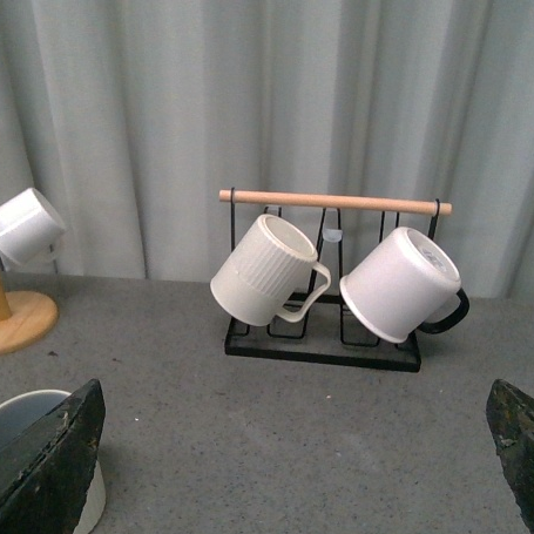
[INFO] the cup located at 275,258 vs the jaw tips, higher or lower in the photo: higher
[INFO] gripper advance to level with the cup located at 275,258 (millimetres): 338
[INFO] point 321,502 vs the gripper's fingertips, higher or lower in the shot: lower
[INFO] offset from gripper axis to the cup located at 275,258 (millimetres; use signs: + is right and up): [17, -137]
